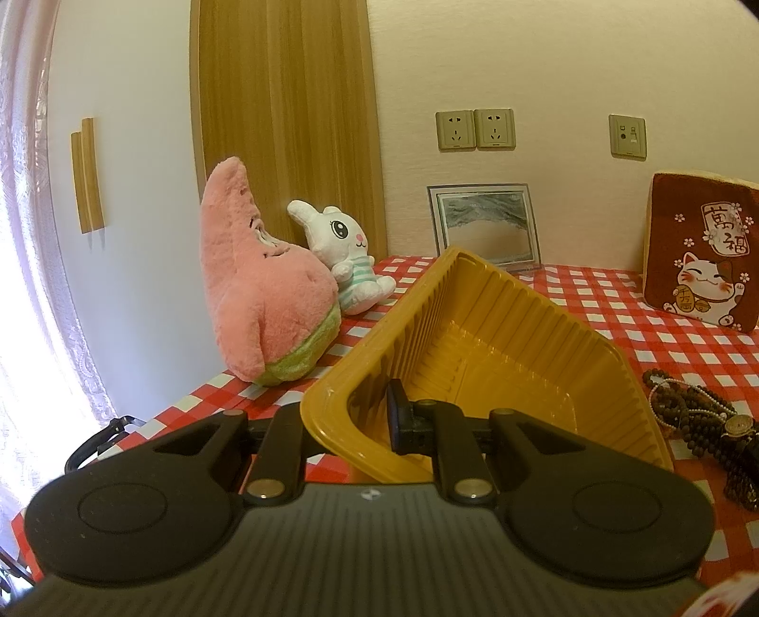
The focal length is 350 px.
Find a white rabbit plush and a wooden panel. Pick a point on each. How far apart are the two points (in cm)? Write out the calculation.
White rabbit plush: pixel (347, 252), depth ≈ 50.1 cm
Wooden panel: pixel (284, 119), depth ≈ 47.2 cm
Gap in the image plane ≈ 22.5 cm
Depth gap = 50.1 - 47.2 = 2.9 cm
Total distance = √(gap in the image plane² + depth gap²) = √(22.5² + 2.9²) = 22.7 cm
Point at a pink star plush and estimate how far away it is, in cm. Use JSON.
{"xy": [261, 285], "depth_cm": 32.4}
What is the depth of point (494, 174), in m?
0.698
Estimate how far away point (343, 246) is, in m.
0.495
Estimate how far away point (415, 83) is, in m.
0.689
